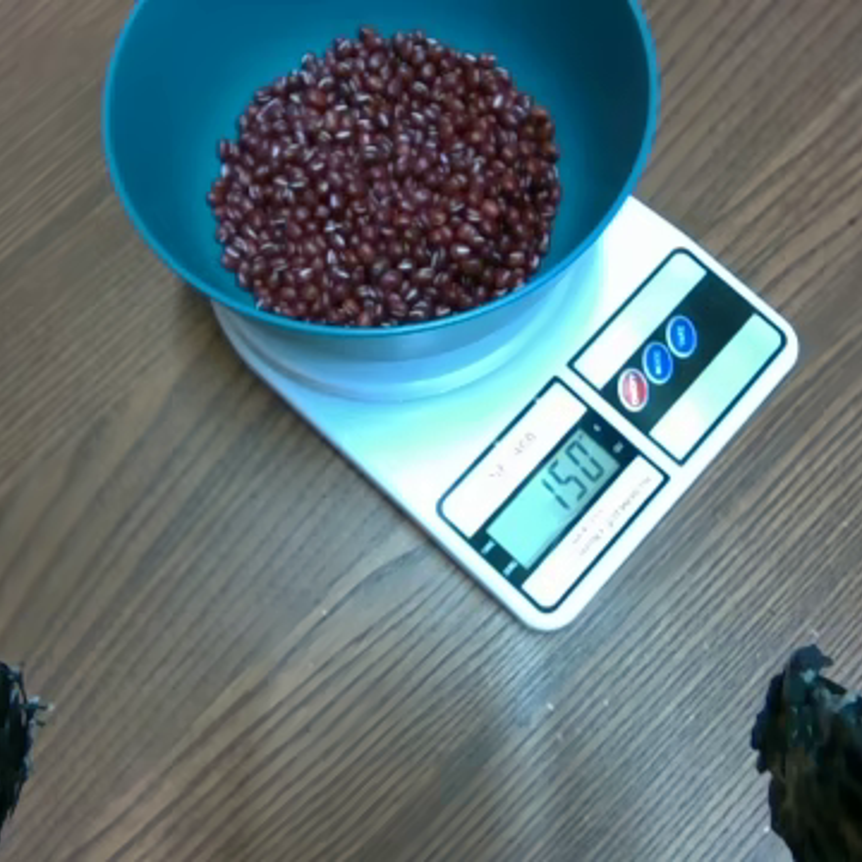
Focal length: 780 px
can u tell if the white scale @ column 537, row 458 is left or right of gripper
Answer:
Right.
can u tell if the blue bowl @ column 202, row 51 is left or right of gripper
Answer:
Left.
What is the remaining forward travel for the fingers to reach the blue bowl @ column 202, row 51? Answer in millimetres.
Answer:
234 mm.
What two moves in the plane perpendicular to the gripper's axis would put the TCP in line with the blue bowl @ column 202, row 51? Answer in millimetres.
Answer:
Left by 71 mm, up by 73 mm.
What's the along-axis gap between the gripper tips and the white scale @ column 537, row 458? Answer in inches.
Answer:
7.0 in.
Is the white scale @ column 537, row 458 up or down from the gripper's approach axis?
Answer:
Down.
